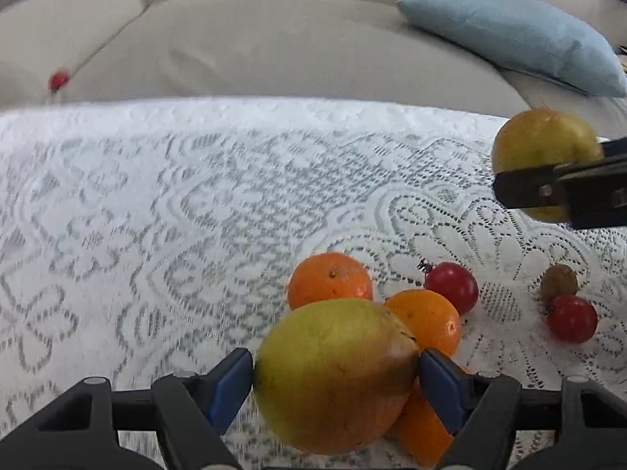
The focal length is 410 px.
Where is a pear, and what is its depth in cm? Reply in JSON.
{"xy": [333, 374], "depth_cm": 13.1}
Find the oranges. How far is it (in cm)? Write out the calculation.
Pixel: (330, 277)
Endpoints: (288, 283), (368, 273)
Size in the image = √((368 − 288)² + (283 − 273)²) = 81 px
Actual size ≈ 4.1 cm
Depth = focal length × actual size ÷ size in the image = 410 × 4.1 ÷ 81 = 20.8 cm
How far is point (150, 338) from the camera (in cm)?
20.1
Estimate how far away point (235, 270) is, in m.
0.241
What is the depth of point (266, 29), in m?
0.568
